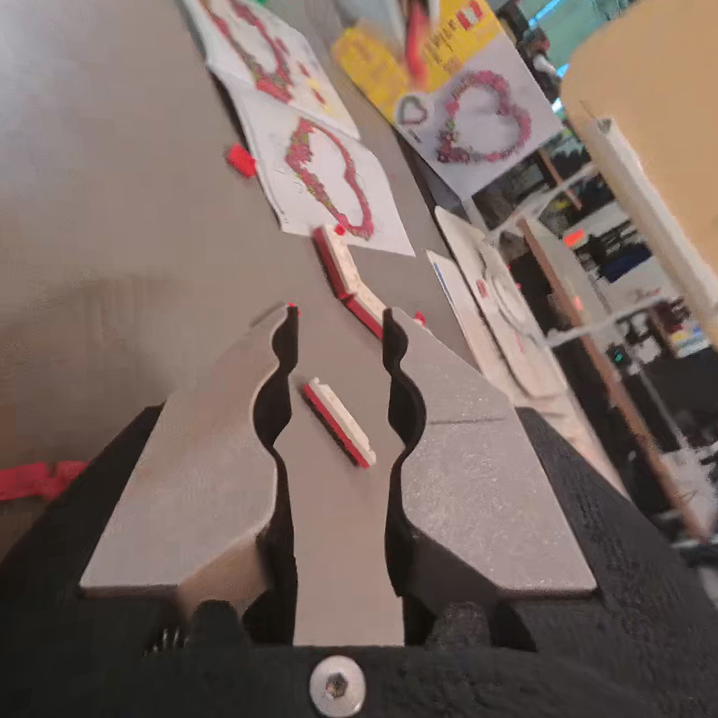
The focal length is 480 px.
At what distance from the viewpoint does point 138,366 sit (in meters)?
0.16

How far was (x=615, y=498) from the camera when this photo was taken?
0.08 m

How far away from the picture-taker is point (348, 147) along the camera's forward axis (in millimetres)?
390

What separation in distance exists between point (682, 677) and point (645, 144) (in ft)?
1.62

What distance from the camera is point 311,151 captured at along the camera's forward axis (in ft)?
1.11

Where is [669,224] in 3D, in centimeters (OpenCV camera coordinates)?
(26.8, -11.8, 42.6)

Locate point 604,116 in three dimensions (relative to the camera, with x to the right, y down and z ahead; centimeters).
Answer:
(21.8, -21.9, 43.6)

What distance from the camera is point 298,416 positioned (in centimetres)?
21.2

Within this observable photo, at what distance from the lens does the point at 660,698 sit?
5.4 centimetres

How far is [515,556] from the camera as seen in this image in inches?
2.68

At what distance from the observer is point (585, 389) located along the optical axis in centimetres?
167.3

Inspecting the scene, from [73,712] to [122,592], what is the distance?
1.6 centimetres

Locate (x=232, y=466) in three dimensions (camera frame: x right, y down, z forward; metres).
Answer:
(-0.022, 0.018, 0.081)

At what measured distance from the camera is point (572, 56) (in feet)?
1.44
